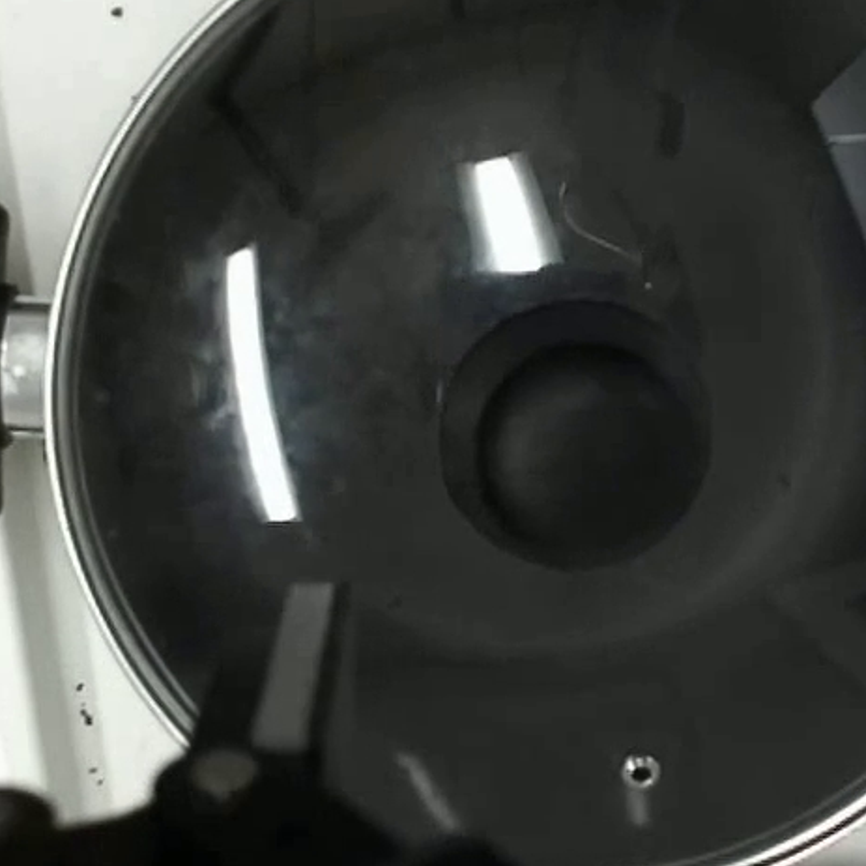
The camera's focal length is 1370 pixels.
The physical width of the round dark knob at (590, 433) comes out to 4.5 cm.
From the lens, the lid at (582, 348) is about 28.2 cm away.
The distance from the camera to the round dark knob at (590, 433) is 27.9 cm.
